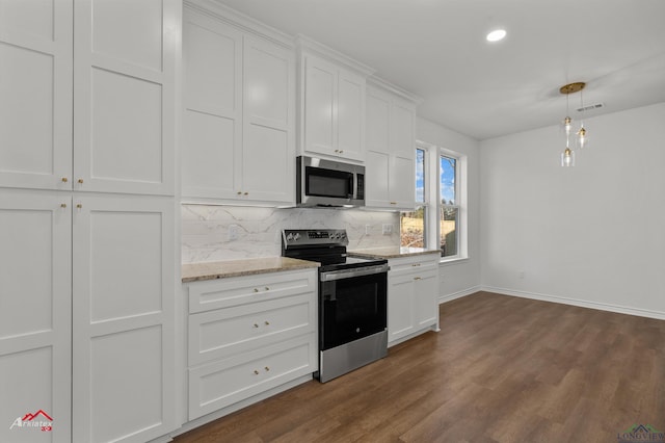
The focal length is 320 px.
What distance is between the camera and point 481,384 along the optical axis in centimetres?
248

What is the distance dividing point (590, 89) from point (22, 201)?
16.6ft

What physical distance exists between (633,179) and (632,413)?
139 inches

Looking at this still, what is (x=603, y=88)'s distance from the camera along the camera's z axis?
3.59 meters

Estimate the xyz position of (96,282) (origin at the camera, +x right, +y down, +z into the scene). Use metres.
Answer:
(-1.15, 0.30, 1.55)

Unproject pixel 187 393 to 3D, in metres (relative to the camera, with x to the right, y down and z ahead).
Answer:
(-0.86, 1.02, 1.89)

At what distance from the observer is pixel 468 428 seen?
76.7 inches

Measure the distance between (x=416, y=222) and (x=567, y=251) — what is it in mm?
2396

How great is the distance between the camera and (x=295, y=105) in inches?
108

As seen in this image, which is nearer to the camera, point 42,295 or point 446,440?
point 42,295

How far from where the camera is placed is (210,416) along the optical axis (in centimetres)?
201

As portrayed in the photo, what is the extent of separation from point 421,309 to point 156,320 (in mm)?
2648

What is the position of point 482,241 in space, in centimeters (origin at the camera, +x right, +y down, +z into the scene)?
(277, 37, 584)

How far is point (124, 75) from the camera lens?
162 centimetres

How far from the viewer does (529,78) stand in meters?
3.35

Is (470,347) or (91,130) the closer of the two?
(91,130)

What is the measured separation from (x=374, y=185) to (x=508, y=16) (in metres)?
1.78

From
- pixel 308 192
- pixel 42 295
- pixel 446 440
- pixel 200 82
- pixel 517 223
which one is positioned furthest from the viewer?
pixel 517 223

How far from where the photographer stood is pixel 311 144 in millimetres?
2777

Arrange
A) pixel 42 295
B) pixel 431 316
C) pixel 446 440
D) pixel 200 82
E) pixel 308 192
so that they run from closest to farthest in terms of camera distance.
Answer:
pixel 42 295, pixel 446 440, pixel 200 82, pixel 308 192, pixel 431 316

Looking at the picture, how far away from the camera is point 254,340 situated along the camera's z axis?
215 cm

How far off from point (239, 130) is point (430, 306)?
2.74 metres

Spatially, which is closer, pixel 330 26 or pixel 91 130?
pixel 91 130
